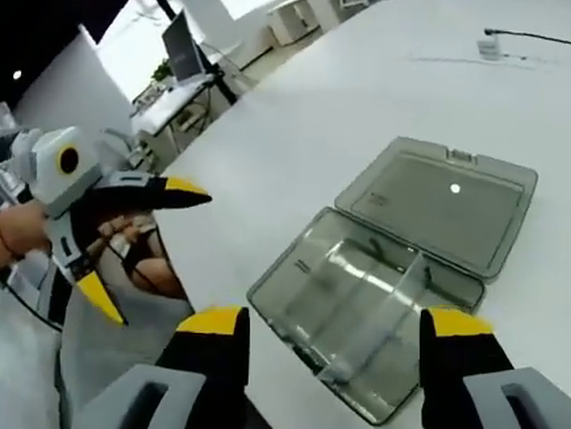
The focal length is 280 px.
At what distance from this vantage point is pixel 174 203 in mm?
262

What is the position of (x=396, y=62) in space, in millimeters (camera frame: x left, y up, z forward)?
(-213, 303, 460)

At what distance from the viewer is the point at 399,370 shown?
0.578 feet

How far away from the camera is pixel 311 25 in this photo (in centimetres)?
409.6

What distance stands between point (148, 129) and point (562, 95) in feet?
3.378

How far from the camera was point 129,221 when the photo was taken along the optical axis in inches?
46.11

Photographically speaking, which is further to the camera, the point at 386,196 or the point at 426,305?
the point at 386,196

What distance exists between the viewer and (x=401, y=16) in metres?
0.641

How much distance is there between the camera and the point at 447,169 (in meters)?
0.233

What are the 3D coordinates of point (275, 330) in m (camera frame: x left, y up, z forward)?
(0.011, -0.093, 0.210)

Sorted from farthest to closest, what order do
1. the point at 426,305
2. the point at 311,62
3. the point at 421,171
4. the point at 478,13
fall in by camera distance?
1. the point at 311,62
2. the point at 478,13
3. the point at 421,171
4. the point at 426,305

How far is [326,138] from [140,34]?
193.65 inches

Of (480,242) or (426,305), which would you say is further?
(426,305)

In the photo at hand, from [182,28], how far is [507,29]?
90.6cm

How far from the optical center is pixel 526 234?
0.171 meters

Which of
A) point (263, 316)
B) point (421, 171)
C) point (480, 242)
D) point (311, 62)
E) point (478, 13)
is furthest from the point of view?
point (311, 62)

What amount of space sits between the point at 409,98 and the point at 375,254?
269mm

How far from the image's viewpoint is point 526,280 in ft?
0.502

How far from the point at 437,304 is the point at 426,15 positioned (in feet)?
2.606

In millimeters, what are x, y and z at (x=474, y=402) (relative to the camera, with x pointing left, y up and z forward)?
(-43, -49, 45)

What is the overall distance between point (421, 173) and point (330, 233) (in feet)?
0.358

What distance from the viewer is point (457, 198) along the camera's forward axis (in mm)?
210
